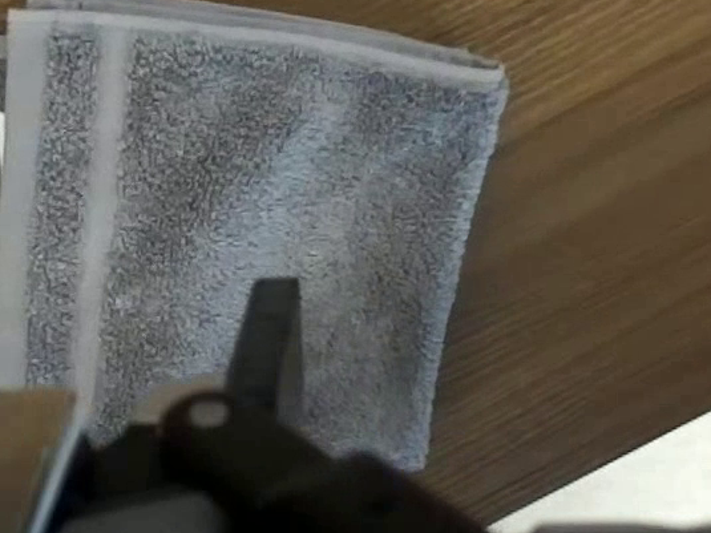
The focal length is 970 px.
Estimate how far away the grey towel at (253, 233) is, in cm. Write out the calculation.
Actual size: about 16.0 cm
Opposite edges: (1, 204), (460, 257)
Apparent size = sqrt((460 - 1)^2 + (257 - 204)^2) = 462 px
Distance = focal length * actual size / apparent size = 970 * 16.0 / 462 = 33.6 cm
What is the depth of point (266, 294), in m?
0.144
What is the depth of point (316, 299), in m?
0.358
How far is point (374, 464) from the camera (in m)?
0.096
